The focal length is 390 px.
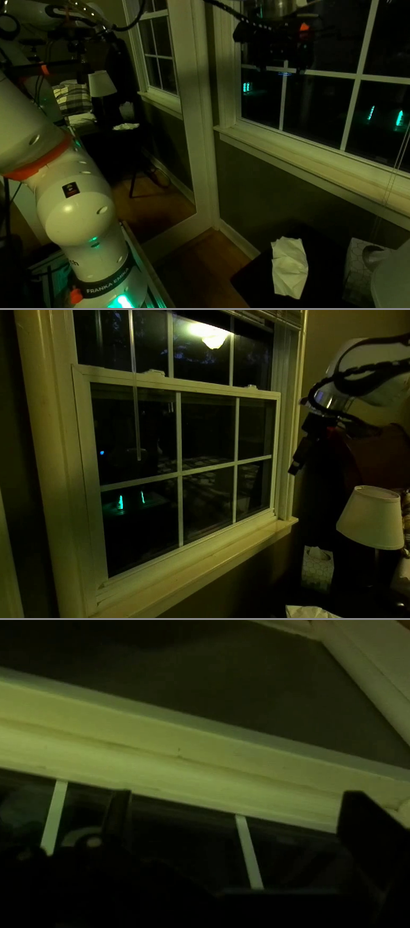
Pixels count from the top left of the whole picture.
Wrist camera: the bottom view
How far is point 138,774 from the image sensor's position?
537 mm

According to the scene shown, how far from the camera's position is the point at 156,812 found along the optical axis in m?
0.53

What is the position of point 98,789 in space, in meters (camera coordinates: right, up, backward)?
(-0.145, -0.022, -0.517)

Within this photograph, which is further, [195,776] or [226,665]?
[226,665]

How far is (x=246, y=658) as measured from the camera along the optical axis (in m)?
0.91

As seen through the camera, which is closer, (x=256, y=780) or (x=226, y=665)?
(x=256, y=780)

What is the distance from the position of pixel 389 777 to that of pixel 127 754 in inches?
16.80

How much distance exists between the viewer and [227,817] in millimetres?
589

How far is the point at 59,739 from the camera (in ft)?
1.61

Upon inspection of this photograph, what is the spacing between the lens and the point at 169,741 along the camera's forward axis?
53.2cm

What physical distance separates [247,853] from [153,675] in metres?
0.34

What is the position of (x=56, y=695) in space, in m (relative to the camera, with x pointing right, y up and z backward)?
(-0.181, 0.095, -0.454)

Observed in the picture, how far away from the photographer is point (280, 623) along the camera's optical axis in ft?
4.04

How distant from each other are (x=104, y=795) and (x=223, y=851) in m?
0.18

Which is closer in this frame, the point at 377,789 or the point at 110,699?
the point at 110,699

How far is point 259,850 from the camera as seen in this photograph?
0.57 metres

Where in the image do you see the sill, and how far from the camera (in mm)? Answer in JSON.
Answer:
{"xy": [136, 726], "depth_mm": 506}

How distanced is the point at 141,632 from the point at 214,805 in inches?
16.66
